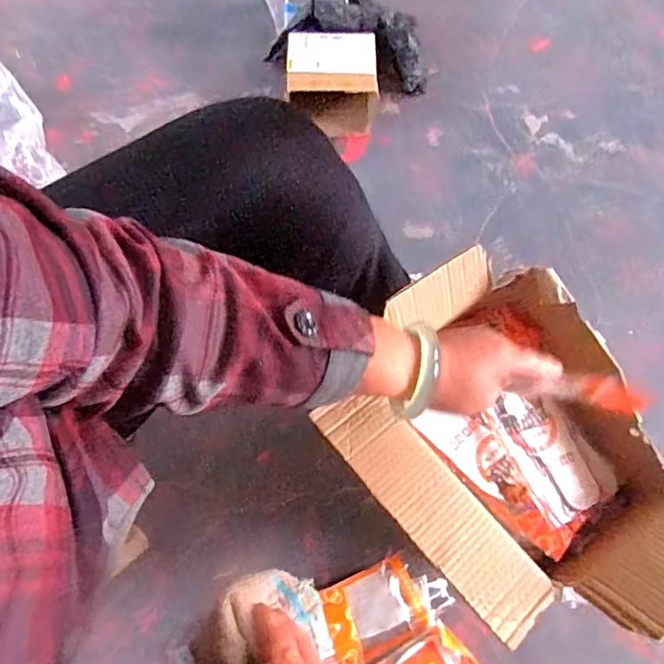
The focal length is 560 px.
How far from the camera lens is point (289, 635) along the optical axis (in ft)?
0.923

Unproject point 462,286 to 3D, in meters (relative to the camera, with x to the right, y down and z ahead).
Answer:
(0.132, -0.046, 0.591)

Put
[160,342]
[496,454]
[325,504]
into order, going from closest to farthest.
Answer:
1. [160,342]
2. [496,454]
3. [325,504]

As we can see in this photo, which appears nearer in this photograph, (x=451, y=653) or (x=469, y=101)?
(x=451, y=653)

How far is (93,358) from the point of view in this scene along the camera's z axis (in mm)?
269

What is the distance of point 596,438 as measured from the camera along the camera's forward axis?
1.993ft

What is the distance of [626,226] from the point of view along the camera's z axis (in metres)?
0.876

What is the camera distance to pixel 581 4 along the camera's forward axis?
3.173 feet

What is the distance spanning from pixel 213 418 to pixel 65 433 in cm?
39.4

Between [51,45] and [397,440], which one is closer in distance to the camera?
[397,440]

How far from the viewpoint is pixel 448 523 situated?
53.7 cm

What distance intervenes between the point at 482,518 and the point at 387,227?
0.470 metres

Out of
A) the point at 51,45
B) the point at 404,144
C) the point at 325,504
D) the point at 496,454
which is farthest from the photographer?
the point at 51,45

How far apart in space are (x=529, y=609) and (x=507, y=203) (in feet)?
1.918

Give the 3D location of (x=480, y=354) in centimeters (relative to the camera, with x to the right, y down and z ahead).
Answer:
(11.0, 1.7, 42.8)

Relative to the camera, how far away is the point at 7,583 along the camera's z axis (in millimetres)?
204

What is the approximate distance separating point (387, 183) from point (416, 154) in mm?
65

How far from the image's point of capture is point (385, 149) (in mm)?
888

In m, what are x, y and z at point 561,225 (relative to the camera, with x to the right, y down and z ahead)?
(0.341, -0.159, 0.872)

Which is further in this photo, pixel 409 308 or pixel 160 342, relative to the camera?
pixel 409 308

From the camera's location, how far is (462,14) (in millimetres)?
960

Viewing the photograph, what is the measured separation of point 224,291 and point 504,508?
0.407 meters

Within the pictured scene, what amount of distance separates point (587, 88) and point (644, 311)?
14.64 inches
